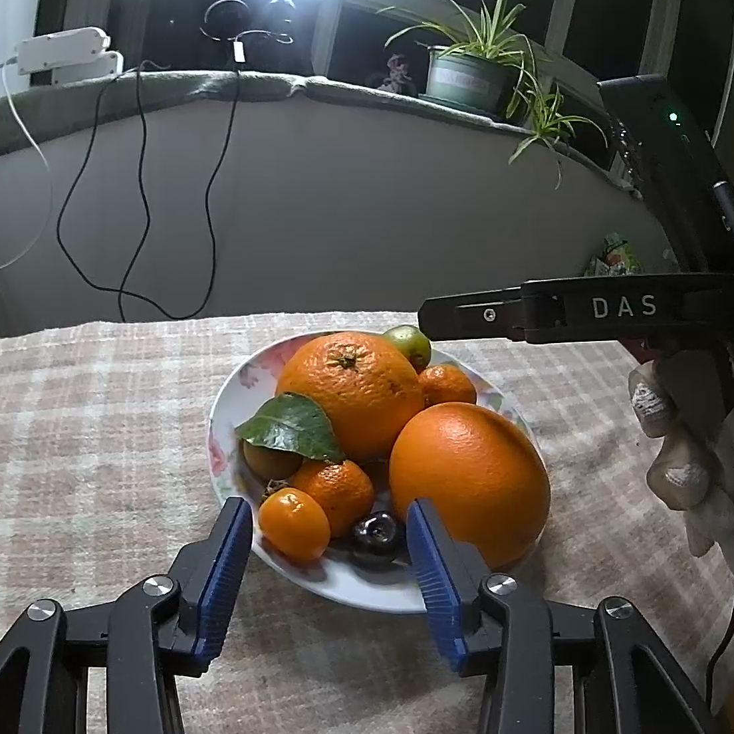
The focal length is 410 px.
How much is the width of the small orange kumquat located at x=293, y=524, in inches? 1.2 in wide.
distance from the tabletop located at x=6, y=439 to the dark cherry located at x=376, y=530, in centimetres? It comes to 21.6 cm.
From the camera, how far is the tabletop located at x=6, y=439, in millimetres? That's 187 mm.
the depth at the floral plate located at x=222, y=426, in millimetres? 188 mm, roughly.
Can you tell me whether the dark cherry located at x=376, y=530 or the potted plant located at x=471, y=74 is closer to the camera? It looks like the dark cherry is nearer.
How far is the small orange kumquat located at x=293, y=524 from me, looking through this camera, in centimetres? Approximately 14.4 cm.
